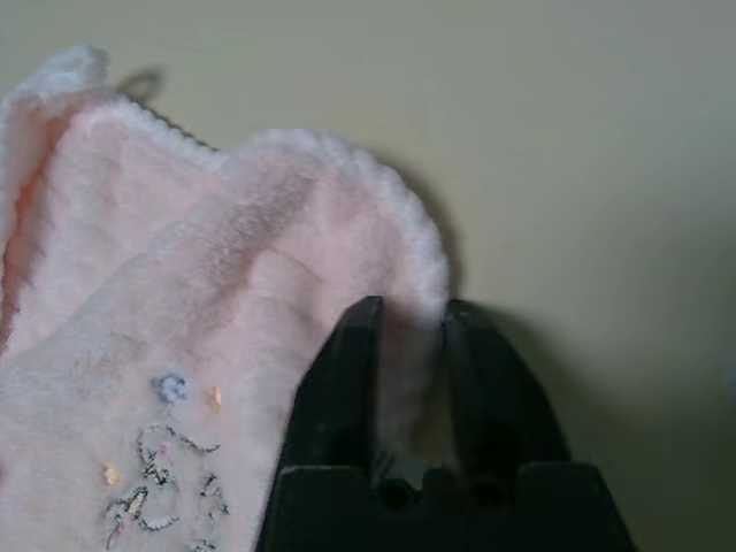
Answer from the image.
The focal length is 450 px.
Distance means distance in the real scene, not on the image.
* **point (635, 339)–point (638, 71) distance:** 7.2cm
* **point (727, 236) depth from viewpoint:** 10.2cm
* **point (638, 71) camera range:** 11.9cm
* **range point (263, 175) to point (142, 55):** 12.8cm
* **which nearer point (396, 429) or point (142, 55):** point (396, 429)
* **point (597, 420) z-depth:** 10.3cm
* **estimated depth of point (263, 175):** 13.5cm
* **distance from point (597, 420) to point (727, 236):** 5.1cm
